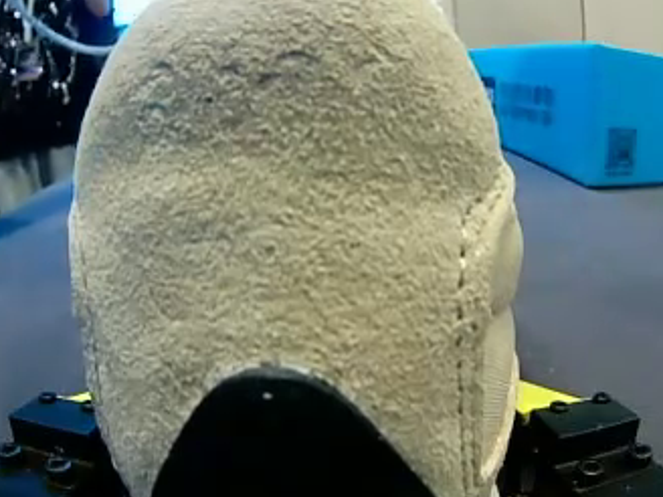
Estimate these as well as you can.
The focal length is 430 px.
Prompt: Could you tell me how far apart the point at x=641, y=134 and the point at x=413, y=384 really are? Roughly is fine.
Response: 44 cm

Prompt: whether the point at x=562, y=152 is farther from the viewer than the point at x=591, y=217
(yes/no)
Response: Yes

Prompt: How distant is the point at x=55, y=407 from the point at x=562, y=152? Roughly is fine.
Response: 47 cm

